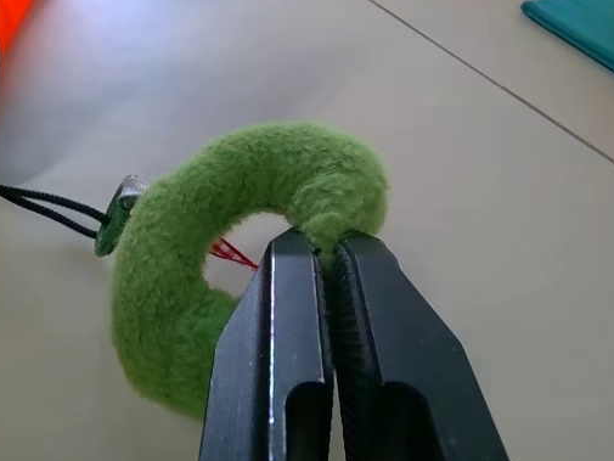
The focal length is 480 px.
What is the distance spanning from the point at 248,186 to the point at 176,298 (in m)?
0.028

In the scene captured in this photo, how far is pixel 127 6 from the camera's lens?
226mm

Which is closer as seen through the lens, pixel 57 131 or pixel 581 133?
pixel 57 131

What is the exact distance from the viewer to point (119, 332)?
96 millimetres

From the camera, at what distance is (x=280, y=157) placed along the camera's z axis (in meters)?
0.104

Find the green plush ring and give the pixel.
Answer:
(242, 259)

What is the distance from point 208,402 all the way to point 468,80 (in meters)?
0.236

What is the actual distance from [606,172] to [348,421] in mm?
213

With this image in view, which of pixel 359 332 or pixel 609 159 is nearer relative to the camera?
pixel 359 332

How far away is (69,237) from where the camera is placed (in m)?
0.141

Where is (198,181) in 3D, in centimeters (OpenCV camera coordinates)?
(-2.4, -1.1, 10.4)

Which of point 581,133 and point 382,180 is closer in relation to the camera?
point 382,180

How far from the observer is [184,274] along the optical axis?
10.0cm

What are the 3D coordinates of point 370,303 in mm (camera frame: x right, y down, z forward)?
(9, 10, 70)

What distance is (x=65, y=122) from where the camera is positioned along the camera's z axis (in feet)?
0.560

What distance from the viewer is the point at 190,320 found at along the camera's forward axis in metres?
0.096

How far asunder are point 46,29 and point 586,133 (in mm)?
258

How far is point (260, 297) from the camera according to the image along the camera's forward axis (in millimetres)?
74
